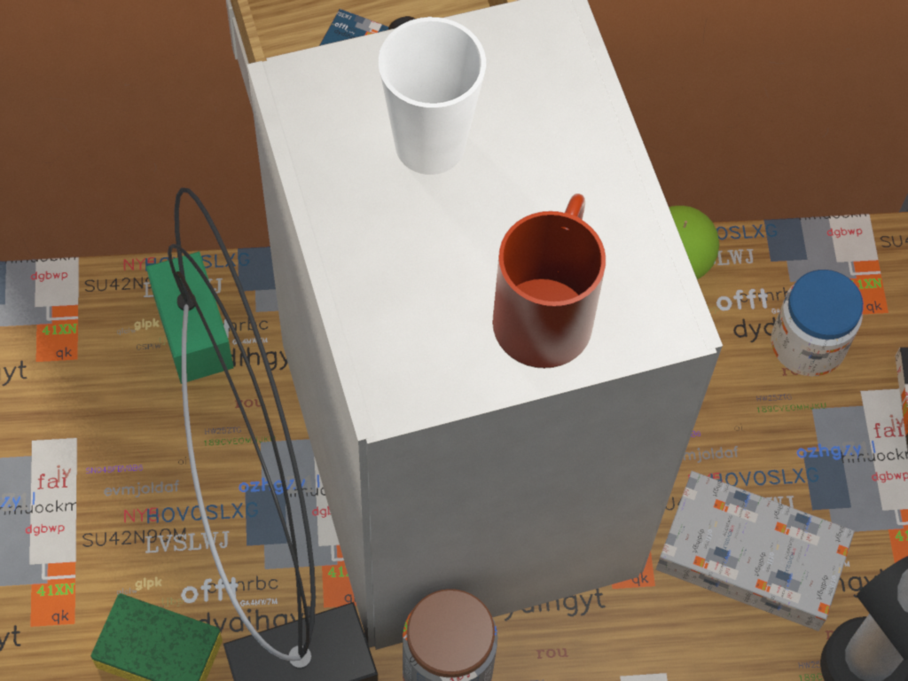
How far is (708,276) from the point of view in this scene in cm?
193.0

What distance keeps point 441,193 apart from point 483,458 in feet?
0.644

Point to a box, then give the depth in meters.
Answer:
(755, 551), 1.764 meters

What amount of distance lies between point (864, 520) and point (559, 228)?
660mm

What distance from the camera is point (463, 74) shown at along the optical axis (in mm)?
1368

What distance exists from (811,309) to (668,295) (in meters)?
0.479

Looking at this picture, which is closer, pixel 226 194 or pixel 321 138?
pixel 321 138

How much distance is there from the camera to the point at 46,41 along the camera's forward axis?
1921mm

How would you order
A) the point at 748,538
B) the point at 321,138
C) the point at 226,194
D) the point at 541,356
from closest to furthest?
the point at 541,356 < the point at 321,138 < the point at 748,538 < the point at 226,194

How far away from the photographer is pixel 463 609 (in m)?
1.622

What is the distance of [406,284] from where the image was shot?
1366 millimetres

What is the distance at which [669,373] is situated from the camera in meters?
1.359

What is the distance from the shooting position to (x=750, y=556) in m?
1.762

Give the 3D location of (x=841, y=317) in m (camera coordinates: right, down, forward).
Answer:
(0.365, -0.022, 1.807)

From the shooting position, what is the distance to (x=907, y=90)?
6.983ft

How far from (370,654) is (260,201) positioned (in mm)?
730

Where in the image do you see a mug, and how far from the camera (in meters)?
(548, 273), 1.358 meters

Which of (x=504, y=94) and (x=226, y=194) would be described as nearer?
(x=504, y=94)

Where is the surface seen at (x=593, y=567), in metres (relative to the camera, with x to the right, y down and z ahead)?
(0.126, 0.205, 1.722)
